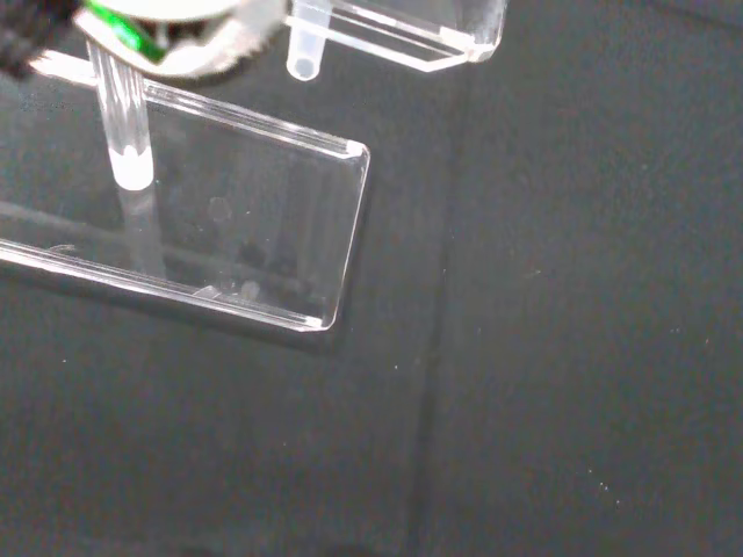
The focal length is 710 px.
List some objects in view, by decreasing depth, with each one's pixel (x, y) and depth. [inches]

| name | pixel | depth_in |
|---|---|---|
| clear plastic tray | [245, 212] | 12.7 |
| clear plastic tray | [422, 35] | 5.7 |

